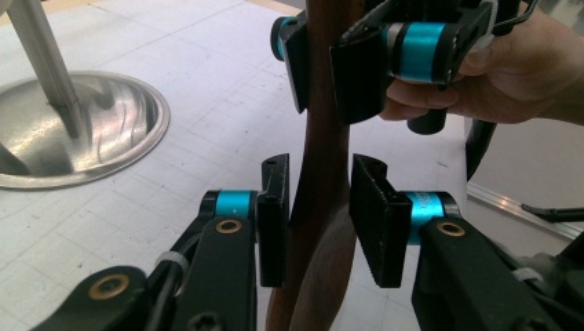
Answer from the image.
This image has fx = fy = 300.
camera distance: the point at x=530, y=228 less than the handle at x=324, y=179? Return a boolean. false
